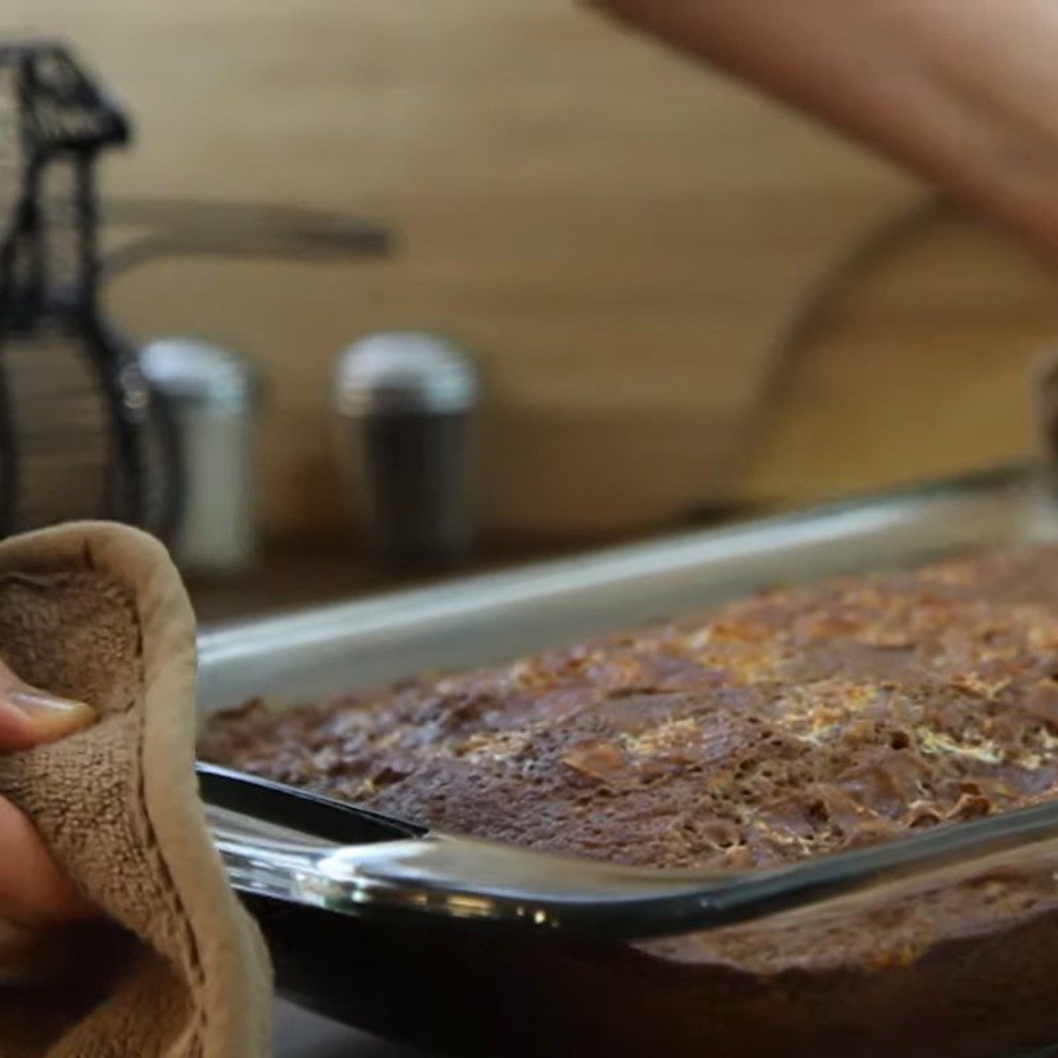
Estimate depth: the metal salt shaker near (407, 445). 125.8 cm
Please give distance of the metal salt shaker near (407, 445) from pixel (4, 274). 28.7 cm
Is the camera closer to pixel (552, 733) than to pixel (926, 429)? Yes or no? Yes
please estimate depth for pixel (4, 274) 99.9 cm
